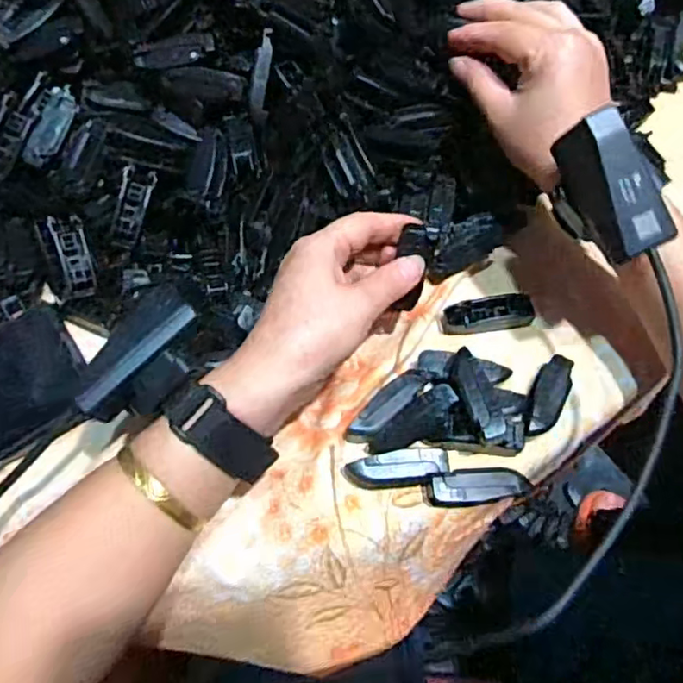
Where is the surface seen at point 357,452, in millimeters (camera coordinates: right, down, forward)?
(9, 64, 351)

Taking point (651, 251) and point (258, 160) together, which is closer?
point (651, 251)

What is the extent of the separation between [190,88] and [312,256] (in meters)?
0.149

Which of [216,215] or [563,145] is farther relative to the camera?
[216,215]

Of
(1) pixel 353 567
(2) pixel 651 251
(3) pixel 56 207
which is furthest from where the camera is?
(3) pixel 56 207

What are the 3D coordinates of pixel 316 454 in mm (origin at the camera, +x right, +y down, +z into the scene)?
(-14, 63, 338)

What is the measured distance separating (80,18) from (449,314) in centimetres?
28.4

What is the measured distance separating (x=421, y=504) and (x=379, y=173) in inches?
8.10

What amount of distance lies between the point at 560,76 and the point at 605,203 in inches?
3.22

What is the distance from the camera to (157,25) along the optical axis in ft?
1.193

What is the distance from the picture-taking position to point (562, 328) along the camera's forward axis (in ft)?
1.265

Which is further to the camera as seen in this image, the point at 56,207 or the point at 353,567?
the point at 56,207

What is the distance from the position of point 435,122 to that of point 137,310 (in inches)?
8.68

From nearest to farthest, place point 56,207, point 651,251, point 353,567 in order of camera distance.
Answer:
point 651,251 < point 353,567 < point 56,207

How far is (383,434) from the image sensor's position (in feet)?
1.123

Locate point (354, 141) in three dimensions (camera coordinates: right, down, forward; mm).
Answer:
(8, -123, 375)

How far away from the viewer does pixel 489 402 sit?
0.331 meters

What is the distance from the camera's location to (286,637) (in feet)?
1.110

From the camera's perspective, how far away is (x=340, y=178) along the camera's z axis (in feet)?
1.222

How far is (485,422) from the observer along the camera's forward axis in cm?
32.5

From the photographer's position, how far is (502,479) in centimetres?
33.1

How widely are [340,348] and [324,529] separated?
10.3cm

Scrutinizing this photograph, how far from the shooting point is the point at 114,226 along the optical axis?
1.192ft
